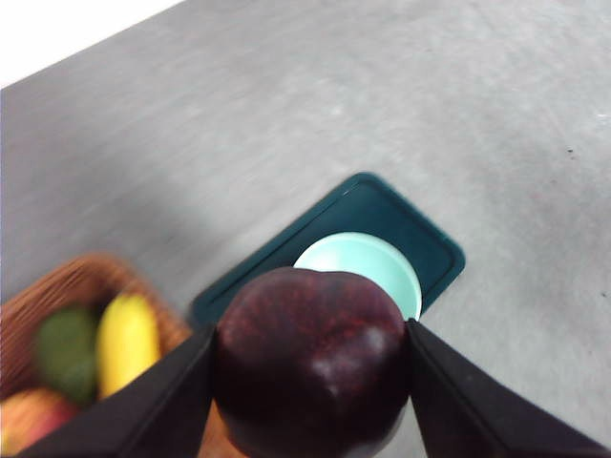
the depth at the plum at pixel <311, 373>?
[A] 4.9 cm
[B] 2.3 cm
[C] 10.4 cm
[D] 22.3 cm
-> C
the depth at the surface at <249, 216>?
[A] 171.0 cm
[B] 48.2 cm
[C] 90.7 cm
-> B
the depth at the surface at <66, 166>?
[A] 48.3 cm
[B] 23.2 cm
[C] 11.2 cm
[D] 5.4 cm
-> A
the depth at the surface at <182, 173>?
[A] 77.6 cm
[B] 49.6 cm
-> B
